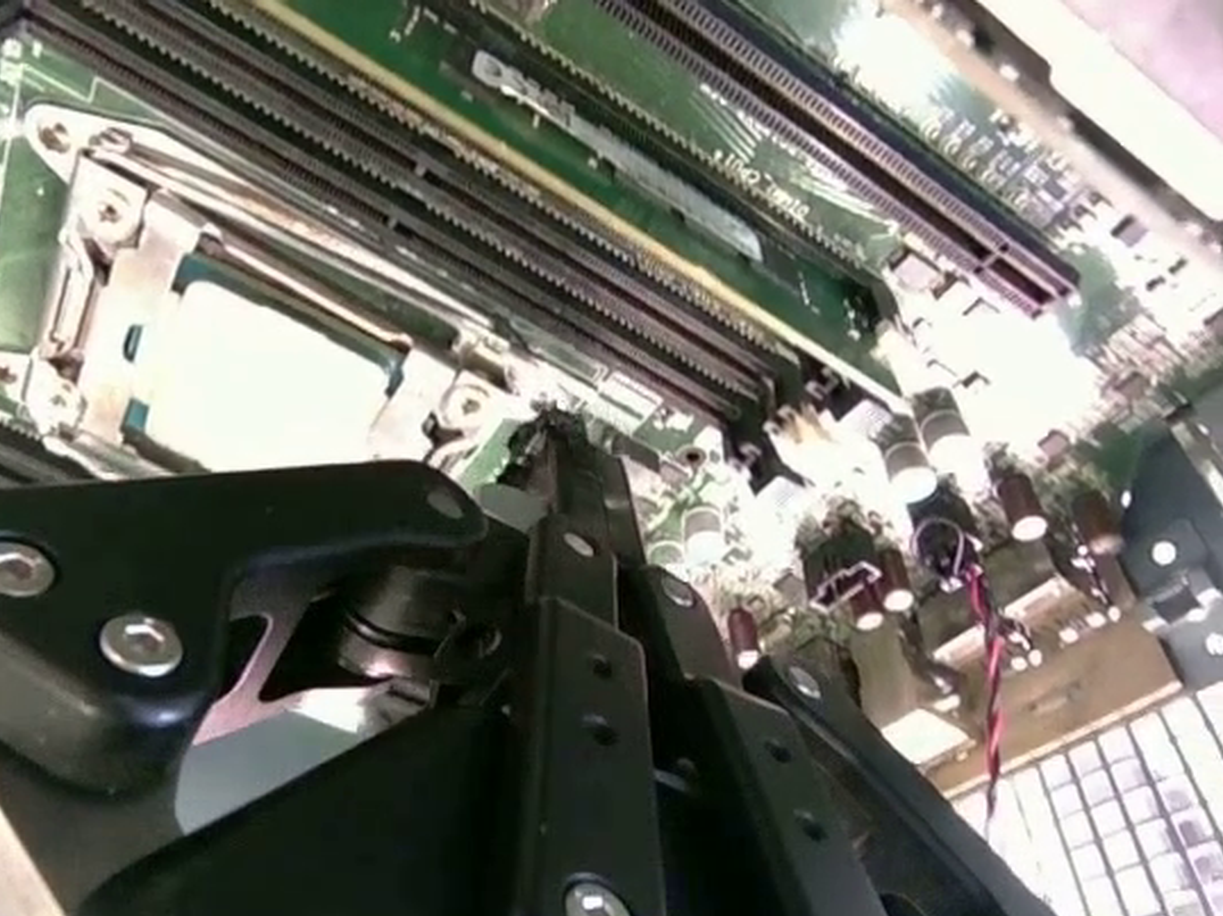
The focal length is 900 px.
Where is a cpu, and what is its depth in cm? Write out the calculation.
Position in the image: (242, 376)
Opposite edges: (164, 355), (366, 439)
Apparent span = sqrt((366 - 164)^2 + (439 - 355)^2) = 219 px
Physical span ≈ 4.0 cm
Distance from the camera = focal length * physical span / apparent span = 900 * 4.0 / 219 = 16.4 cm
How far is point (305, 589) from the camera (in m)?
0.100
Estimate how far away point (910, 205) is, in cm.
13.1
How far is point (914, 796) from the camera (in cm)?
10.6
